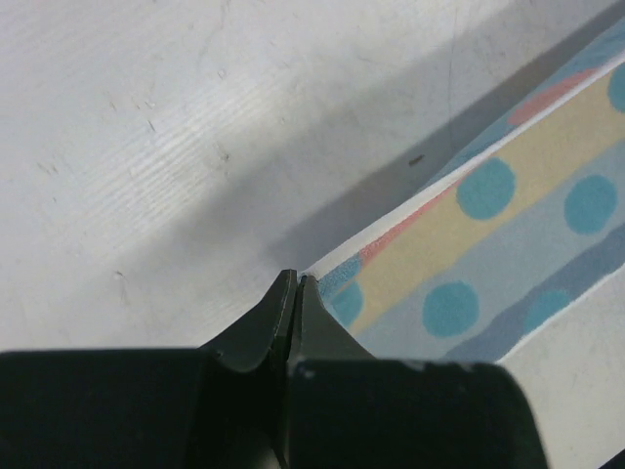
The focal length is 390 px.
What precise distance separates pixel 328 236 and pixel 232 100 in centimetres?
10.3

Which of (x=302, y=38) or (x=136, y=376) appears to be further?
(x=302, y=38)

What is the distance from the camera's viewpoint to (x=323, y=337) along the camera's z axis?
8.5cm

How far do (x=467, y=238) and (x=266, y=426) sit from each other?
24.4 centimetres

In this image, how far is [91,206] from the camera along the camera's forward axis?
0.221 m

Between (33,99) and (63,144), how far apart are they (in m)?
0.026

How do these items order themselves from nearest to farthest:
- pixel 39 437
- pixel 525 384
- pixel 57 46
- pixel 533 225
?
pixel 39 437 < pixel 57 46 < pixel 533 225 < pixel 525 384

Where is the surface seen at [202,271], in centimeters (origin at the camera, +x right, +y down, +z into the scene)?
(-6.8, 2.0, 24.2)

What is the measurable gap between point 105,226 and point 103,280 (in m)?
0.034

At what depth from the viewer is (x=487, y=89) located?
256 millimetres

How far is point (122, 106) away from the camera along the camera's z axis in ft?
0.703

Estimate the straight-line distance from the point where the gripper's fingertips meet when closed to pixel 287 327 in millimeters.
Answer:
58

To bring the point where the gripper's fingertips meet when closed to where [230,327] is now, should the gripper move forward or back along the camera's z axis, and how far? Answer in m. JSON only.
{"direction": "back", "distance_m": 0.057}

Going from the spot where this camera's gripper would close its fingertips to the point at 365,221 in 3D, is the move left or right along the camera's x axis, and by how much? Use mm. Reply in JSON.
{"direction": "right", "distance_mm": 42}

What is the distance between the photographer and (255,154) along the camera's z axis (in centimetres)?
23.4

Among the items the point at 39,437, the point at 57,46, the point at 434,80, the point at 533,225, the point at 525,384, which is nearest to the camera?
the point at 39,437

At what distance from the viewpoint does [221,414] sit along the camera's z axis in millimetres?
44

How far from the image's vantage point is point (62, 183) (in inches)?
8.50

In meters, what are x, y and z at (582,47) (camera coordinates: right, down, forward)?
(0.189, -0.133, 0.263)

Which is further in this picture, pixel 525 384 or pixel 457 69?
pixel 525 384

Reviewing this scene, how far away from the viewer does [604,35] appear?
26.4 cm

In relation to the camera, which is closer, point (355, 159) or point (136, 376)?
point (136, 376)

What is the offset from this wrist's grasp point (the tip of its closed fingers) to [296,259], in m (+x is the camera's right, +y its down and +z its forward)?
(-0.004, -0.004, 0.104)

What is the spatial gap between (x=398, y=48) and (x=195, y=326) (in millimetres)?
219

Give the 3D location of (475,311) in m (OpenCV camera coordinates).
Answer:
(0.123, 0.054, 0.286)

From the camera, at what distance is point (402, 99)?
0.805ft

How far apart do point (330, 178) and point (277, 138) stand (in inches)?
1.64
